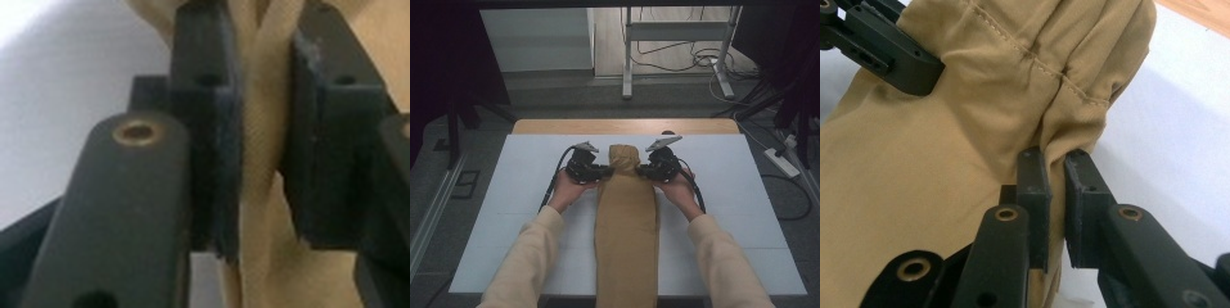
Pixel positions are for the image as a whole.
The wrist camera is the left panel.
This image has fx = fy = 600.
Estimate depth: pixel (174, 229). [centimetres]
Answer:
Around 6.1 cm
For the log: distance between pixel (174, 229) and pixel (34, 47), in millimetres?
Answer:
Around 114 mm
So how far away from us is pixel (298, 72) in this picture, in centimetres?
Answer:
Around 8.9 cm
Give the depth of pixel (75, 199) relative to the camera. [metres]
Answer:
Around 0.065 m
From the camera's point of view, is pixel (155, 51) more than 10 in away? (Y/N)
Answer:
N
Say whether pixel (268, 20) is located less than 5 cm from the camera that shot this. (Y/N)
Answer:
N
